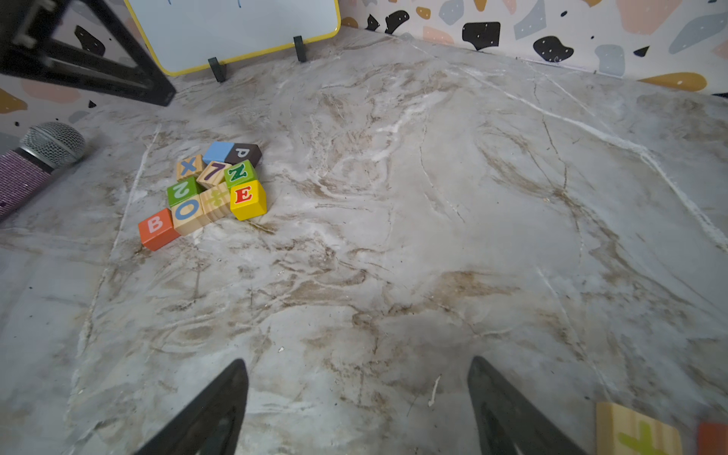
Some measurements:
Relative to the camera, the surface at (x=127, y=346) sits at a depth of 204 millimetres.
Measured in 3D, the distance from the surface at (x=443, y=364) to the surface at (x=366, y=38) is 462 millimetres.
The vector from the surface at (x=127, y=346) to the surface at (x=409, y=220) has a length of 253 millimetres.
